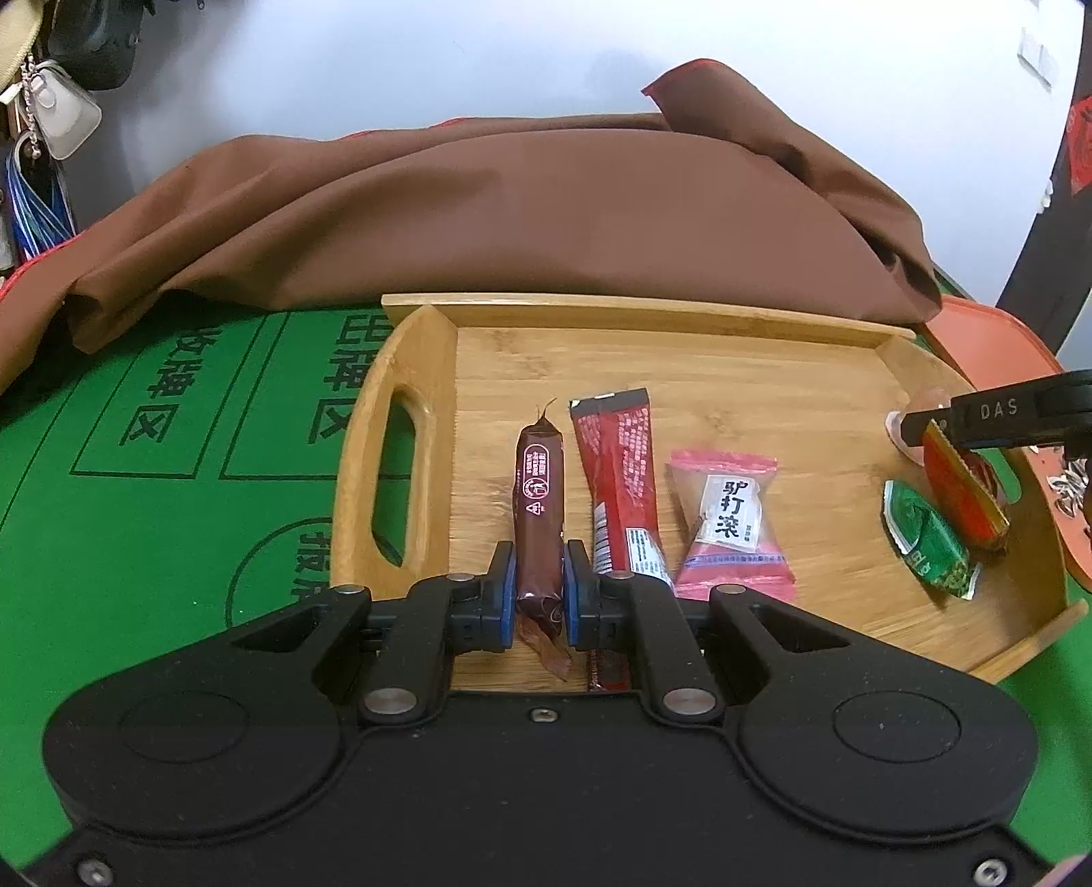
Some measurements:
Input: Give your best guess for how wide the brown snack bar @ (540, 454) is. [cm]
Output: 1.4 cm
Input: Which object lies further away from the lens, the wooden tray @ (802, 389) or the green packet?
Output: The wooden tray
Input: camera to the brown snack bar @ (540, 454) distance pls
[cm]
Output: 16.4 cm
